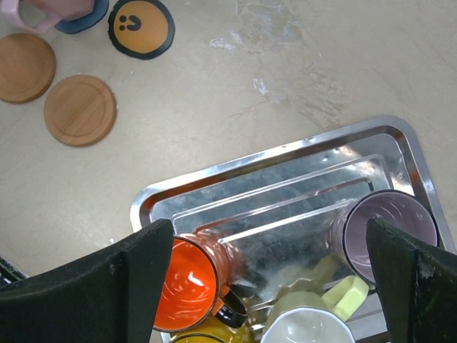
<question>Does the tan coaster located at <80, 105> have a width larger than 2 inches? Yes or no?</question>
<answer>Yes.</answer>
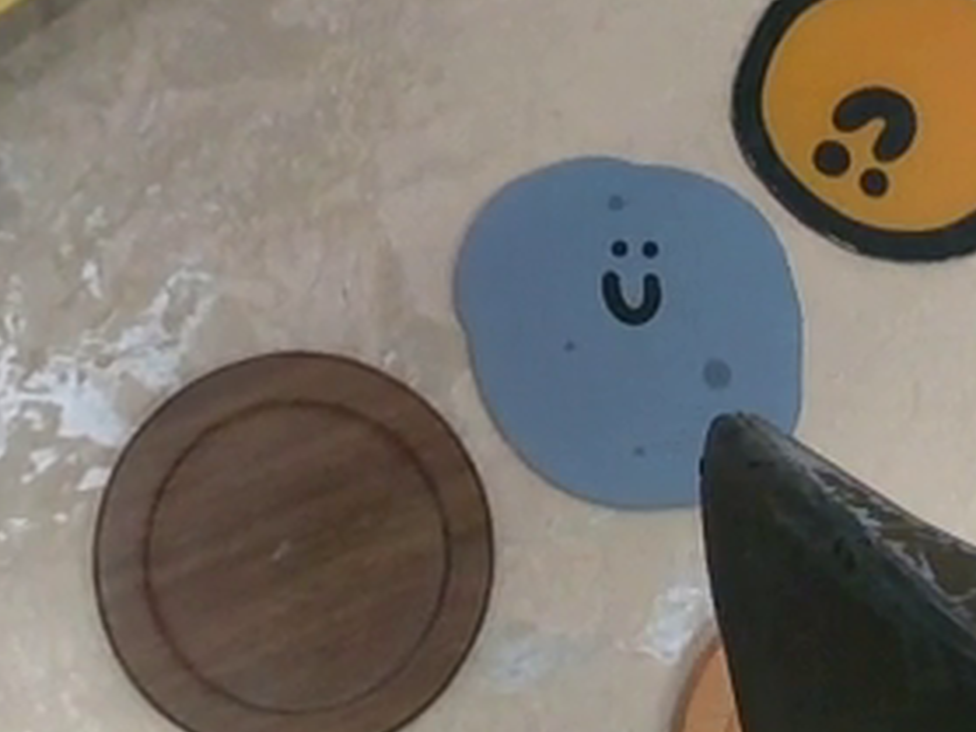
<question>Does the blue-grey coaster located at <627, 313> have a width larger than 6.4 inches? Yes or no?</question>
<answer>No.</answer>
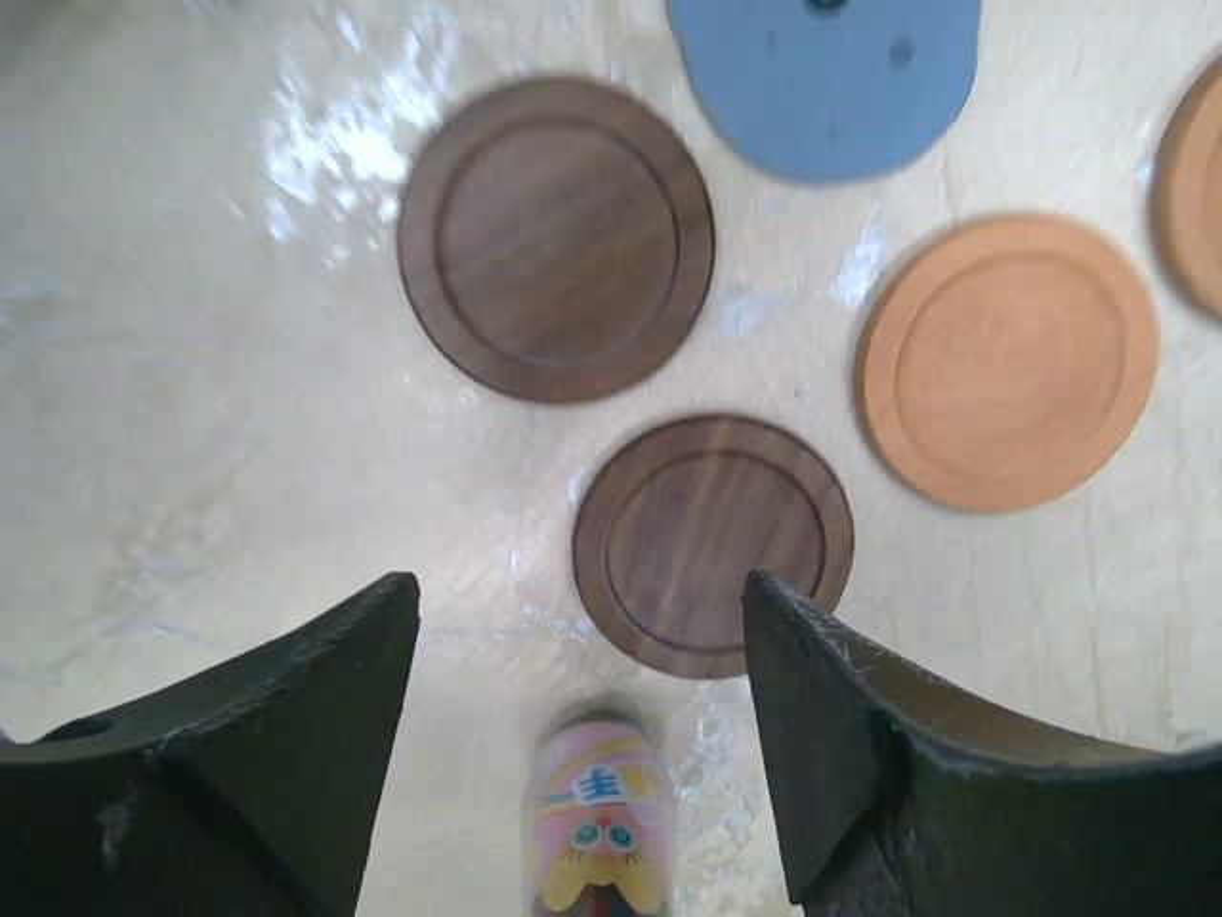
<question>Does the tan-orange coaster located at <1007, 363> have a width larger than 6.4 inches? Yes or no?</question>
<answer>No.</answer>
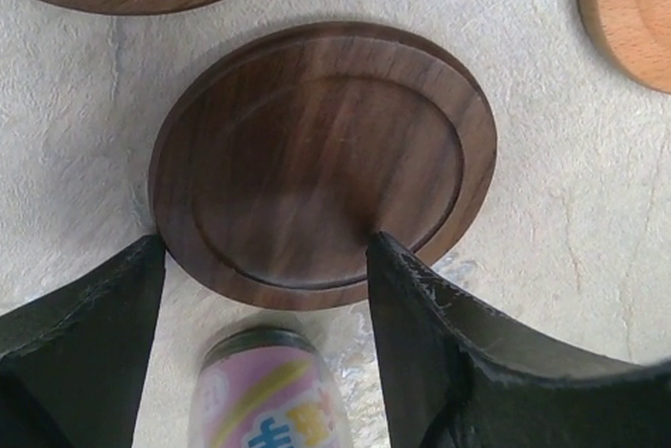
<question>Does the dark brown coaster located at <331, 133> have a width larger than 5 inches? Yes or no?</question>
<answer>No.</answer>
